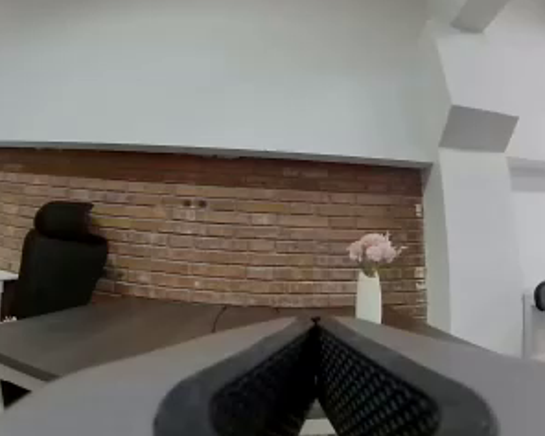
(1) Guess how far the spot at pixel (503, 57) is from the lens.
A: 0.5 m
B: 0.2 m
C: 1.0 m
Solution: C
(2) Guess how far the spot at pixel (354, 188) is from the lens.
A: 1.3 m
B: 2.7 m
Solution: A
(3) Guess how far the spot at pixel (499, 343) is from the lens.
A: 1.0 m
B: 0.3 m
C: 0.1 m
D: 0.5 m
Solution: A
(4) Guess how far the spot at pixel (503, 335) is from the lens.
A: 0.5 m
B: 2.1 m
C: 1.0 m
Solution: C
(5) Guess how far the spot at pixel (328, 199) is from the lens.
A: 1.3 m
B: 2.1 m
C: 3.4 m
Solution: A
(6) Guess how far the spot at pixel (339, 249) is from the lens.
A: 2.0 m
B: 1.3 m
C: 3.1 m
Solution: B
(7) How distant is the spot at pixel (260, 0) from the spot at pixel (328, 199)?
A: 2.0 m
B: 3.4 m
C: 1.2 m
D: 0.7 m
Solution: C
